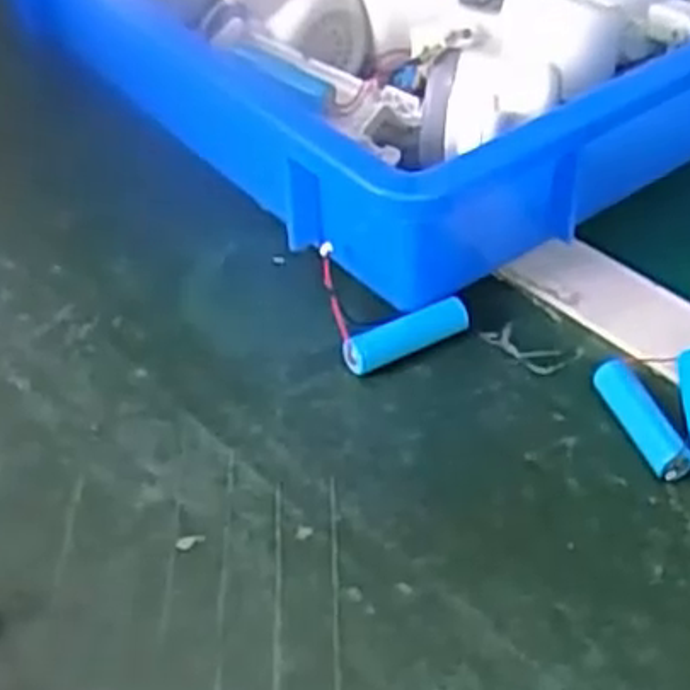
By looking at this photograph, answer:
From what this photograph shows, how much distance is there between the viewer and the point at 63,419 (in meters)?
0.403

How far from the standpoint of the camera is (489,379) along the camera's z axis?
40.9cm

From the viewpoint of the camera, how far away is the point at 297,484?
0.379 meters

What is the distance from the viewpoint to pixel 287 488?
37.7 centimetres

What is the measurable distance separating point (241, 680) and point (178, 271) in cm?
18.5

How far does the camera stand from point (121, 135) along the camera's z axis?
532mm

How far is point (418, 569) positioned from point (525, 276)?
0.476ft

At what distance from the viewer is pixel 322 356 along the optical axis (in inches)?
16.39

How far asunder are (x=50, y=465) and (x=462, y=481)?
14.0 cm

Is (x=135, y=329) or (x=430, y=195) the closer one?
(x=430, y=195)

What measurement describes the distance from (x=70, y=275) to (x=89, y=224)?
0.038m

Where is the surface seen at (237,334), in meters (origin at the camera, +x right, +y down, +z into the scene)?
(-0.040, -0.004, 0.427)

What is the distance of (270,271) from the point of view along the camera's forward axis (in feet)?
1.474

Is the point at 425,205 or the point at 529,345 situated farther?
the point at 529,345

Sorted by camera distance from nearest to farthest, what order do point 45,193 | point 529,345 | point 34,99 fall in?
point 529,345, point 45,193, point 34,99

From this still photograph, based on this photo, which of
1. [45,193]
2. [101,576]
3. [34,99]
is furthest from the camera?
[34,99]

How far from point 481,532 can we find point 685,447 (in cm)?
7.5

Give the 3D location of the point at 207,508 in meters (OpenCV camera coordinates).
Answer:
(-0.045, 0.054, 0.373)

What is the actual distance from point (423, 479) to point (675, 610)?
0.310 ft

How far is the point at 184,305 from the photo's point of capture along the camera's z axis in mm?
441

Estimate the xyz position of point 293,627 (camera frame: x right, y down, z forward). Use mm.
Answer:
(-15, 85, 339)

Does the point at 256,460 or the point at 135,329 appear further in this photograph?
the point at 135,329

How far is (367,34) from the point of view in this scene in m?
0.519
